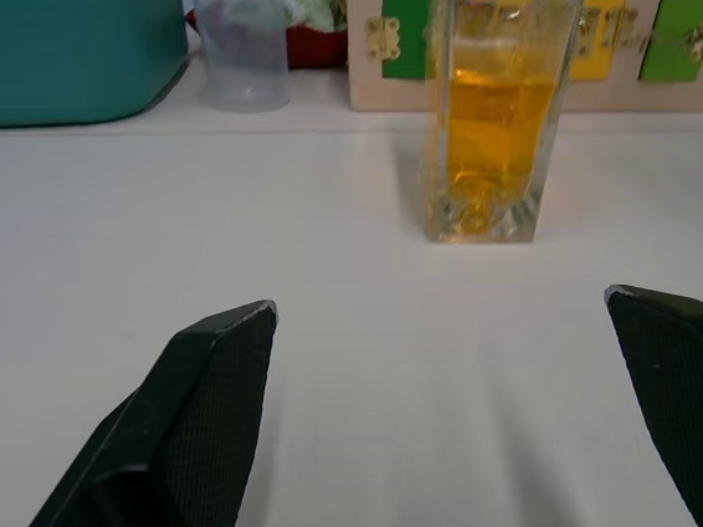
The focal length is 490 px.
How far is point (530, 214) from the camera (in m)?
0.234
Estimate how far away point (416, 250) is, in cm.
23.3
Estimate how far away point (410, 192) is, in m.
0.282
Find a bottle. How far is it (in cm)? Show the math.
Position in the image: (498, 128)
Opposite edges: (433, 92), (559, 113)
Size in pixels = √((559 − 433)² + (113 − 92)²) = 128 px
Real size ≈ 5.5 cm
Depth = focal length × real size / size in pixels = 490 × 5.5 / 128 = 21.1 cm
